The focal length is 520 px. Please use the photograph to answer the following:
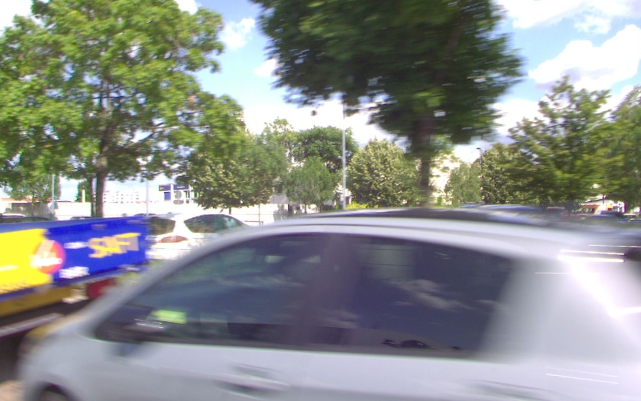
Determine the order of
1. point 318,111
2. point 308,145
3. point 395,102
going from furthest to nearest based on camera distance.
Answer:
point 308,145, point 318,111, point 395,102

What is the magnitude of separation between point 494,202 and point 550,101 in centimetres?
3405

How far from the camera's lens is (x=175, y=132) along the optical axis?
38.9ft

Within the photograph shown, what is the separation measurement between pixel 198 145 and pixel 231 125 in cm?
105

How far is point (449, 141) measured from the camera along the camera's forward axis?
9110 millimetres

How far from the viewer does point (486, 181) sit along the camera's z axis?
55.1m

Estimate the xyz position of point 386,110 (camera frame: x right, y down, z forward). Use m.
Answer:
(1.05, -1.40, 8.35)

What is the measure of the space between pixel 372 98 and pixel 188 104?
5459mm

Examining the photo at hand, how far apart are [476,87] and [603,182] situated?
16437 millimetres

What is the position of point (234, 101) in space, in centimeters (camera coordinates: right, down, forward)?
(-221, -244, 1324)

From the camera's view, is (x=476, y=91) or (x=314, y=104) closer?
(x=476, y=91)

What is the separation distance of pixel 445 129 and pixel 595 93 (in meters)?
15.2

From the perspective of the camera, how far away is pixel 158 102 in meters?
10.8

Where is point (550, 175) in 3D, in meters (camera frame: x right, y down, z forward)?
(9.38, -0.96, 21.46)

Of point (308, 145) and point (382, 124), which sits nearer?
point (382, 124)

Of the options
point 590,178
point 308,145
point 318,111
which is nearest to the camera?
point 318,111

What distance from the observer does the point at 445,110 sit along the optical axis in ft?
29.0

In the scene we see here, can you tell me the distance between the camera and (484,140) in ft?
28.7

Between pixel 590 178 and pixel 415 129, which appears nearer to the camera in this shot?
pixel 415 129

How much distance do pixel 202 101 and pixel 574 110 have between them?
610 inches

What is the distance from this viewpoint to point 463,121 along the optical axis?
8611 millimetres

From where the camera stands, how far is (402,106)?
313 inches

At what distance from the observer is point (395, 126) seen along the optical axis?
8406 millimetres
